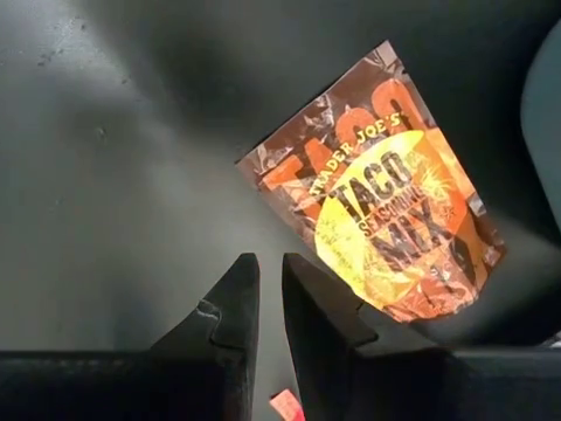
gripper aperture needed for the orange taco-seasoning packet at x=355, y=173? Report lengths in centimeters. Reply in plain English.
roughly 8.1 centimetres

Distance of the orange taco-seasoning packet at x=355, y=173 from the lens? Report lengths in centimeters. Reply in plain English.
It's 18.1 centimetres away.

